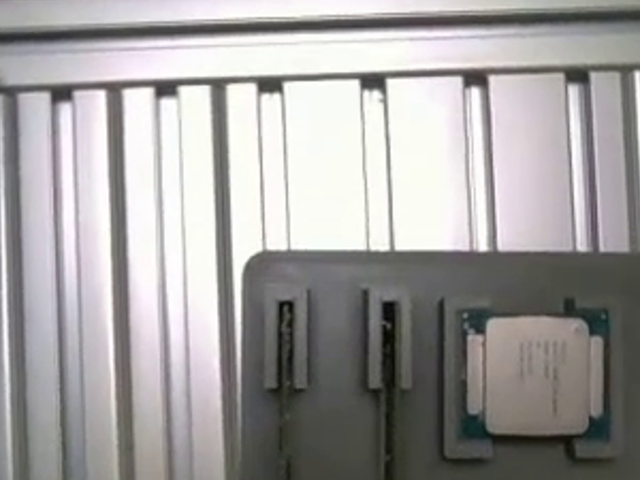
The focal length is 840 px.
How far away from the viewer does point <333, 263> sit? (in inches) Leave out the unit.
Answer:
12.4
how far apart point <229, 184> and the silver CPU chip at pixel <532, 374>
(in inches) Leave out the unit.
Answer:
5.2
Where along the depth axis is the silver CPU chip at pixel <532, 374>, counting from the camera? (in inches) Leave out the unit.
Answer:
11.7
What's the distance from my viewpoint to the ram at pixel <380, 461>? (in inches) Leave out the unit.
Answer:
11.8
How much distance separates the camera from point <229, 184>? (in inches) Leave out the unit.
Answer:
12.8
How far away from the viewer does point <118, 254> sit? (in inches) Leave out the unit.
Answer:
12.7
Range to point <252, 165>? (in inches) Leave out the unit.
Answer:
12.8
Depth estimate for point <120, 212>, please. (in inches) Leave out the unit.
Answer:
12.8
